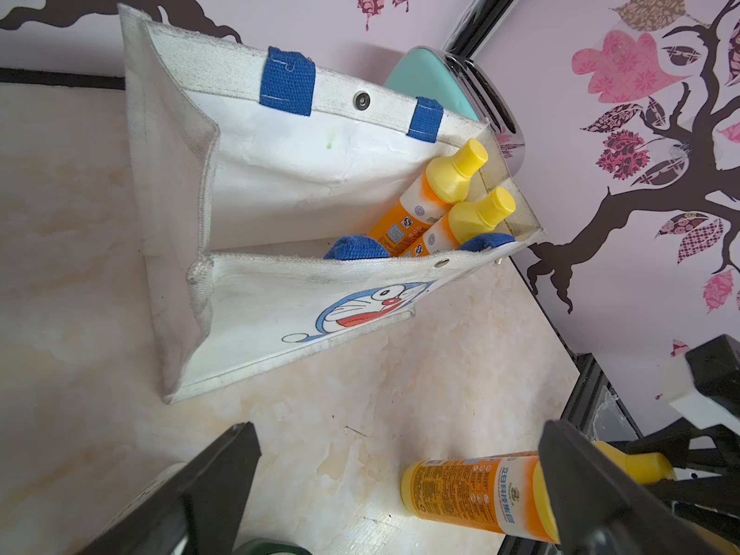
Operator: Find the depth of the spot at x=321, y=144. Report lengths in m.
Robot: About 0.272 m
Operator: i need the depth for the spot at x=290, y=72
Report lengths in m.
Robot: About 0.211 m
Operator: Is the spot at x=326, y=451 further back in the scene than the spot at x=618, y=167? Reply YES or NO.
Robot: NO
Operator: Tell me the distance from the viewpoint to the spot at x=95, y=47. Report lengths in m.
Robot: About 0.392 m
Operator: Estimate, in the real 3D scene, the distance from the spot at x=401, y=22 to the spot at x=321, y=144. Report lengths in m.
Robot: About 0.506 m
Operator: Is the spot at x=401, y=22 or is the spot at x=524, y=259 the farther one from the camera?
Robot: The spot at x=524, y=259
